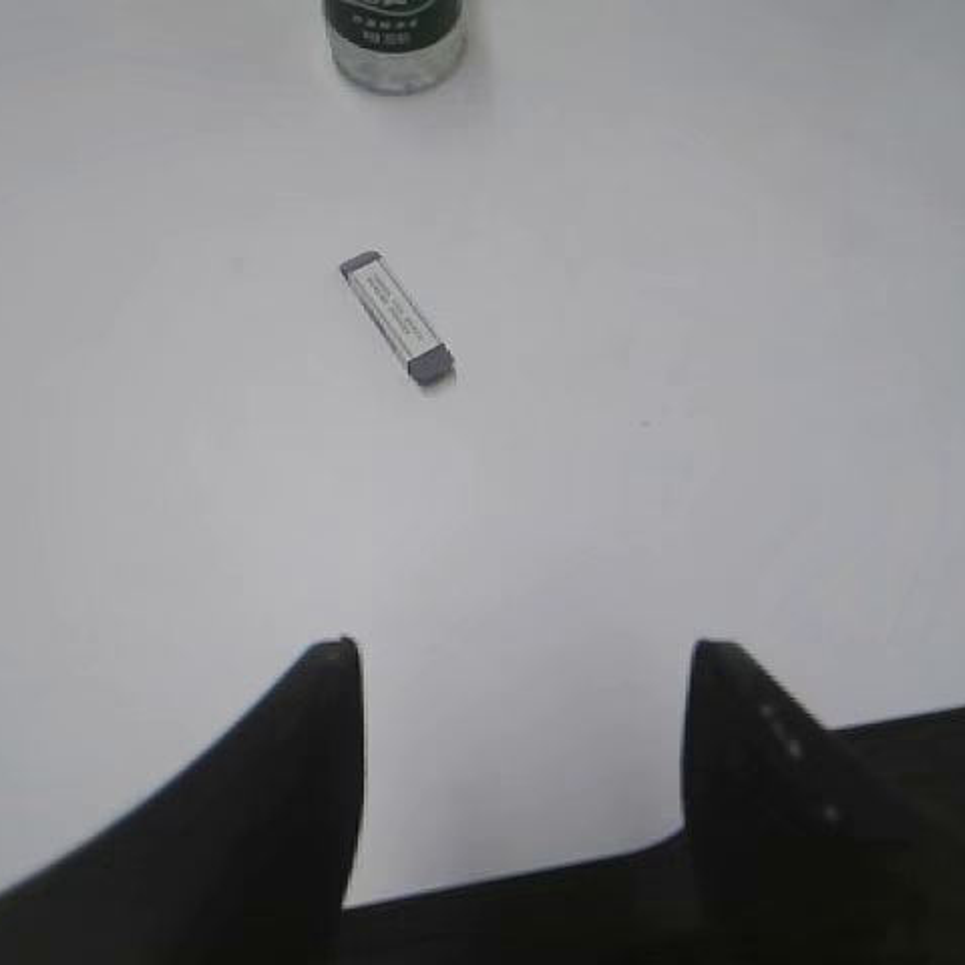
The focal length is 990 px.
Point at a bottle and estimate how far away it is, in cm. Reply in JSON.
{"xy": [391, 45], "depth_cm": 40.2}
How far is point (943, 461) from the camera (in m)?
0.36
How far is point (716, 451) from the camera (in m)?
0.36
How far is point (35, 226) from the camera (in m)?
0.39
